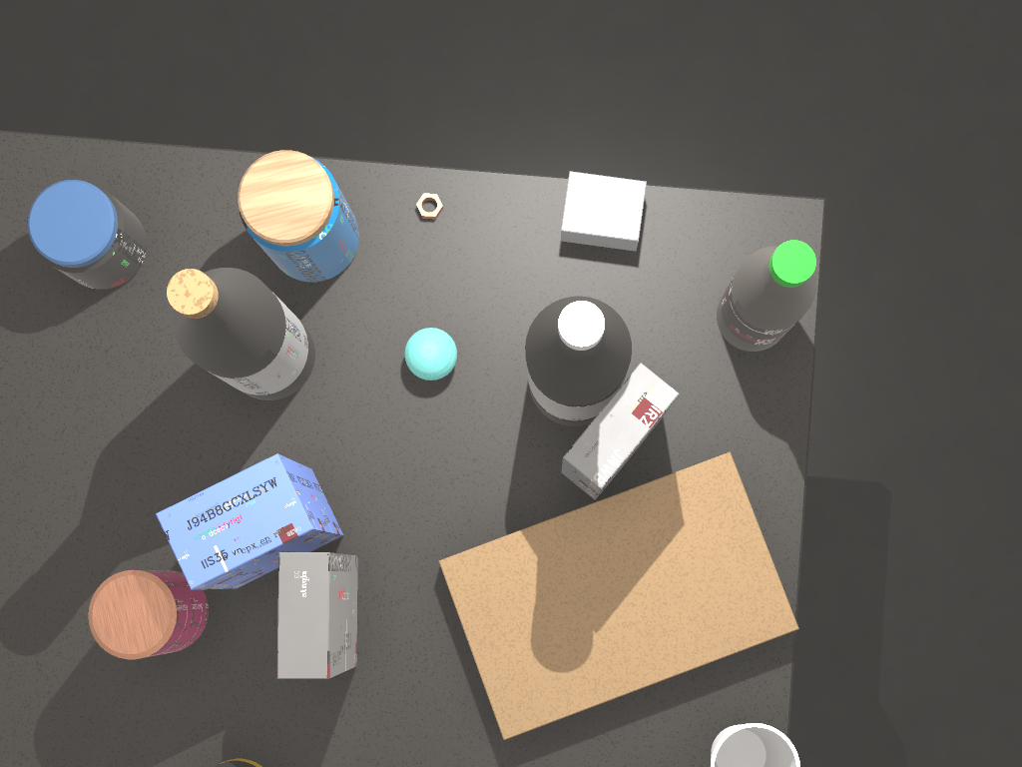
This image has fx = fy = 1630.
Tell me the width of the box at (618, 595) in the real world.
About 0.15m.
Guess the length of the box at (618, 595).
Approximately 0.25m.
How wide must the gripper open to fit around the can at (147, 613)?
Something like 0.06m.
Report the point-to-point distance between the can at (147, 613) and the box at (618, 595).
Around 0.36m, point to point.
